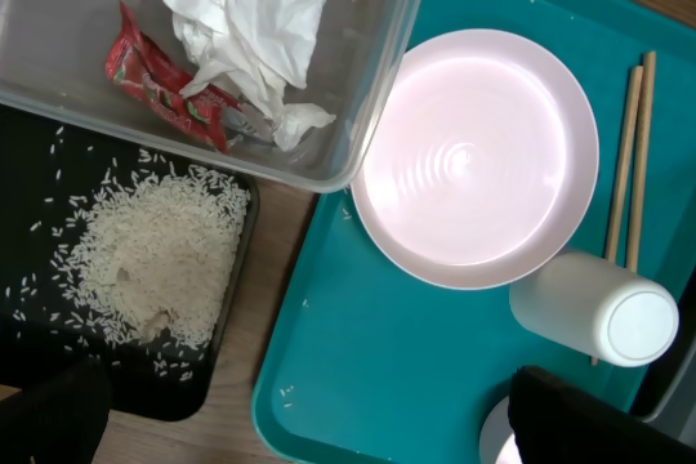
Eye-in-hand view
(1) find the forward offset of the white napkin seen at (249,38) from the fingertips along the gripper's axis
Solution: 20.5cm.
(2) Where is the large white round plate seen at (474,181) left-right relative to the gripper fingers, and how far?
Solution: Right by 12.5cm.
(3) displacement to the red-and-silver crinkled snack wrapper, fingertip origin, gripper axes
Solution: Left by 10.5cm, then up by 5.0cm, then forward by 19.9cm.
(4) Operator check: the white napkin left or right of TCP?
Solution: Left.
